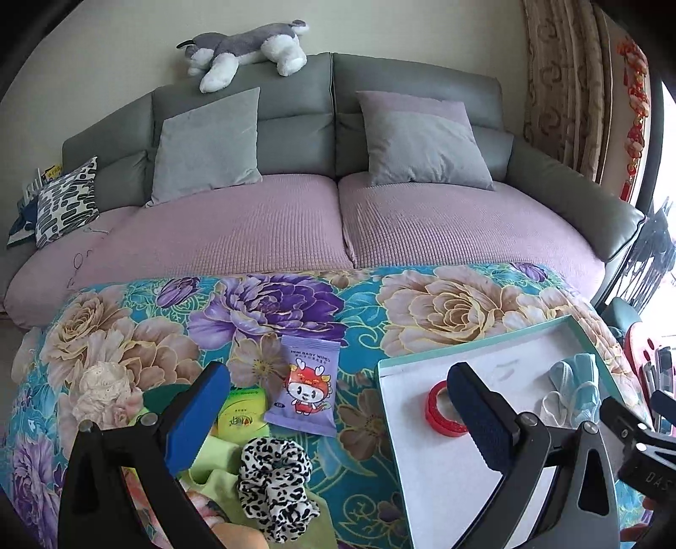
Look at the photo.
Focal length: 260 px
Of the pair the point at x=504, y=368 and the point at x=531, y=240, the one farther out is the point at x=531, y=240.
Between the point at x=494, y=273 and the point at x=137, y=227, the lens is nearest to the point at x=494, y=273.
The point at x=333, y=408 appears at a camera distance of 8.6 in.
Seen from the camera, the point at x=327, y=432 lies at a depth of 7.8 in.
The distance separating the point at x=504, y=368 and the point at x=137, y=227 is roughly 32.9 in.
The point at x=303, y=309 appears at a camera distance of 12.6 in.
